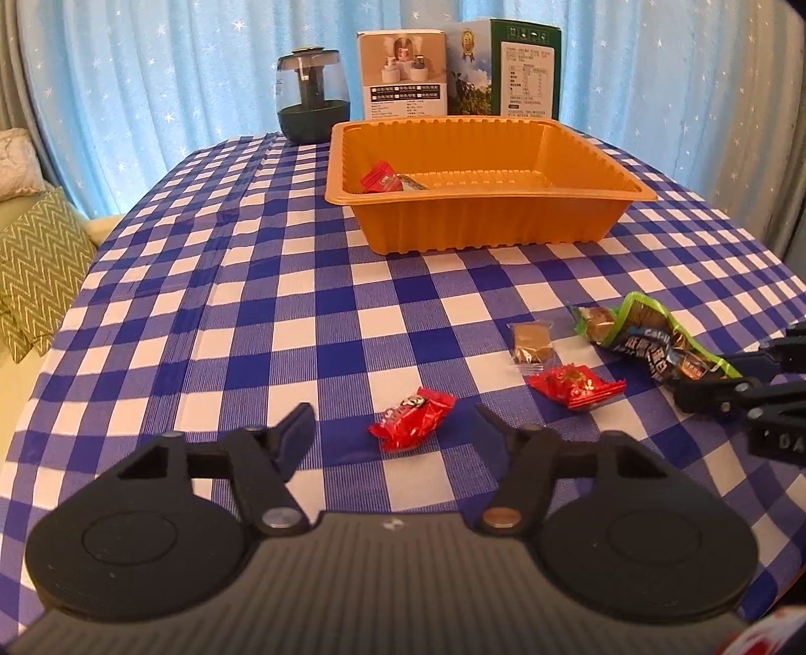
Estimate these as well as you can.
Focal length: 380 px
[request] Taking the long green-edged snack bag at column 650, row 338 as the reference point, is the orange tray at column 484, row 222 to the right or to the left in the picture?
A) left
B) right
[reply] A)
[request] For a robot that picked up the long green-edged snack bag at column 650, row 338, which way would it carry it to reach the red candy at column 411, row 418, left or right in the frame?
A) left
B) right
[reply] A)
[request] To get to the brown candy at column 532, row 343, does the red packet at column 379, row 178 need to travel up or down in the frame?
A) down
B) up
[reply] A)
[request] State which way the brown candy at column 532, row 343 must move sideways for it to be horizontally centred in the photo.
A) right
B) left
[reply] B)
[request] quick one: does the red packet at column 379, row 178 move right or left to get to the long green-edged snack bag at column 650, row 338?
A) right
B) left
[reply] A)
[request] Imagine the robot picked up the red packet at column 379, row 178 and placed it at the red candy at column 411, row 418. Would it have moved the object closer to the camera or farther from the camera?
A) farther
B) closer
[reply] B)
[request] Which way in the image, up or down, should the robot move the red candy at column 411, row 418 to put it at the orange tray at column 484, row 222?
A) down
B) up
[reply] B)
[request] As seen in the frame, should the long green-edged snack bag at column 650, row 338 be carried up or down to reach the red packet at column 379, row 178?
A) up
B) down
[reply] A)
